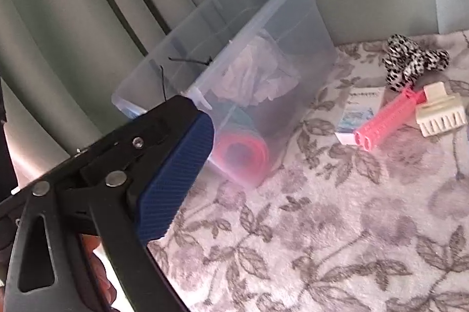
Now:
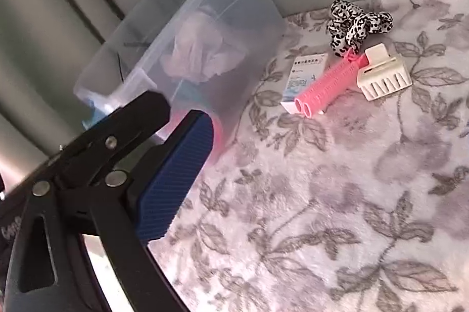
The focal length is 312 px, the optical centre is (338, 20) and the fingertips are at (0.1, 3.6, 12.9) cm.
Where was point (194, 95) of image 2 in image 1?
[242, 118]
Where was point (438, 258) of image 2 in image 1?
out of view
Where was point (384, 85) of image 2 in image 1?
[442, 123]
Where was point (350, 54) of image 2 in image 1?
[408, 90]
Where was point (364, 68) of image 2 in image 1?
[422, 105]
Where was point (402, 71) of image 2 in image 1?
[461, 110]
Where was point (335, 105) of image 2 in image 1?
[390, 139]
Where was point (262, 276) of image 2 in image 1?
[305, 303]
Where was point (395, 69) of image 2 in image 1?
[454, 108]
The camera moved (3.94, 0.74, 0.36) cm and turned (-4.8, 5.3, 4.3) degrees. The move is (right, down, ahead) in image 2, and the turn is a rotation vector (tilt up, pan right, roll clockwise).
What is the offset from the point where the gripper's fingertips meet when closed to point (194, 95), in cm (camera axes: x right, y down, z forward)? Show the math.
Match in image 1: (242, 118)
Lens distortion: too large to triangulate
Depth ≈ 33.0 cm
Right of the camera ≈ -16.7 cm
Down from the camera ≈ 8.7 cm
Offset = (right, down, depth) − fingertips = (-16.7, 8.7, 33.0) − (0.1, 3.6, 12.9) = (-16.8, 5.1, 20.1) cm
Between the fingers? no
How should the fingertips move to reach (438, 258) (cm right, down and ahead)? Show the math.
Match in image 1: out of view, so can't triangulate
Depth ≈ 17.2 cm
Right of the camera ≈ 7.4 cm
Down from the camera ≈ 17.7 cm
Offset = (right, down, depth) − fingertips = (7.4, 17.7, 17.2) − (0.1, 3.6, 12.9) = (7.3, 14.1, 4.3) cm
Between the fingers? no
